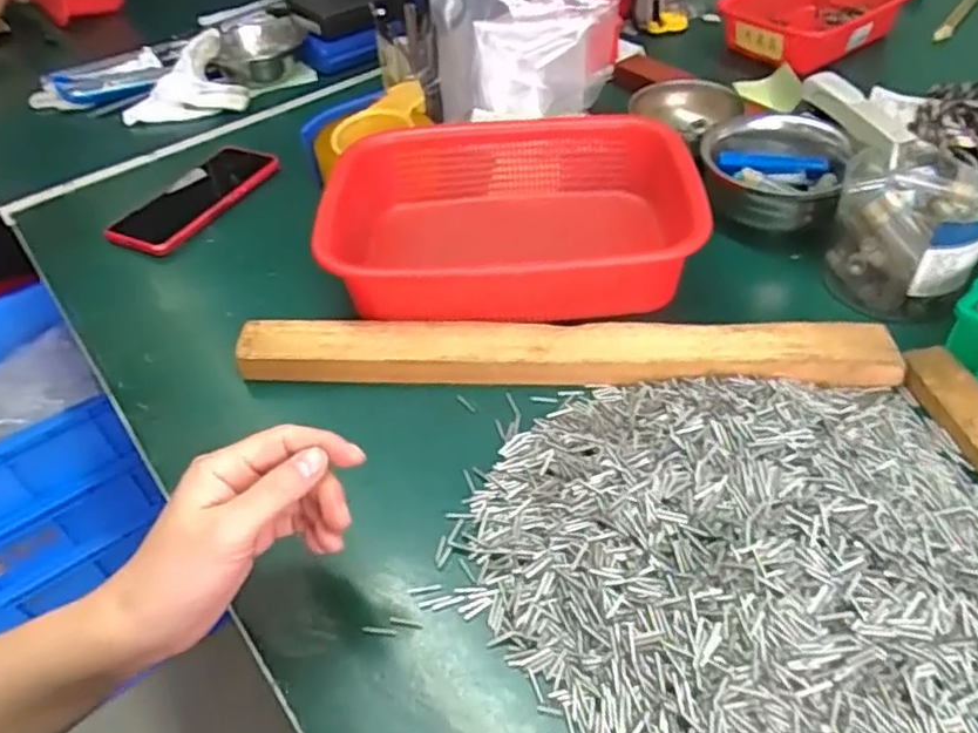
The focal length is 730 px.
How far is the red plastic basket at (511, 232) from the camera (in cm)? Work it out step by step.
Edges: (313, 221), (712, 221)
Real size ≈ 32.9 cm
Apparent size = 712 − 313 = 399 px
Depth = focal length × real size ÷ apparent size = 730 × 32.9 ÷ 399 = 60.2 cm
